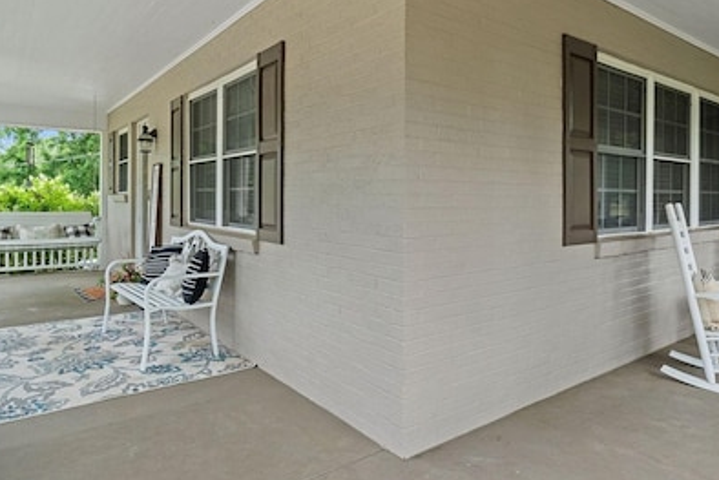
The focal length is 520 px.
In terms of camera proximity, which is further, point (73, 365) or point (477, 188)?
point (73, 365)

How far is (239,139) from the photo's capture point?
13.8 ft

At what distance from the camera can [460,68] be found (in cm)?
262

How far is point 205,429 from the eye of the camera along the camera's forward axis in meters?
2.87

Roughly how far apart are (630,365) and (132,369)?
3588 millimetres

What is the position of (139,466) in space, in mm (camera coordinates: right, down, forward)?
(-994, 1020, 2505)

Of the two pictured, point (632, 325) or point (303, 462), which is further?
point (632, 325)

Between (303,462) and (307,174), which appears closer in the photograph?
(303,462)

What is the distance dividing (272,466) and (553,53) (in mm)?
2785

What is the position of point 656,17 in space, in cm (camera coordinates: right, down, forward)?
(235, -176, 387)

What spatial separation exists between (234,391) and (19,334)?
8.63 feet

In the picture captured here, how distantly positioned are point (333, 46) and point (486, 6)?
0.88m

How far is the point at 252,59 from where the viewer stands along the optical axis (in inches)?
152

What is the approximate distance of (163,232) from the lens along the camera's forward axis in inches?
240

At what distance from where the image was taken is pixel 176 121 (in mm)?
5473

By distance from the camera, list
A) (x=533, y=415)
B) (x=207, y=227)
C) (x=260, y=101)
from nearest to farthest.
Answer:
(x=533, y=415), (x=260, y=101), (x=207, y=227)

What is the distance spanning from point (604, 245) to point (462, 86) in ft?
5.48

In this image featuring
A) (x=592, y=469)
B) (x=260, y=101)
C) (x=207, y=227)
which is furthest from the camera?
(x=207, y=227)

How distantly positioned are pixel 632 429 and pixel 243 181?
3.15 metres

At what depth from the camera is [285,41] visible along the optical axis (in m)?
3.38

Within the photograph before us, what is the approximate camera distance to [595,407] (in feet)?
10.0

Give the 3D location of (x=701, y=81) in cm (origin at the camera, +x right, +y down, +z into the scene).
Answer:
(315, -147, 453)

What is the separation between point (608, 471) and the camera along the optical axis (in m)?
2.36
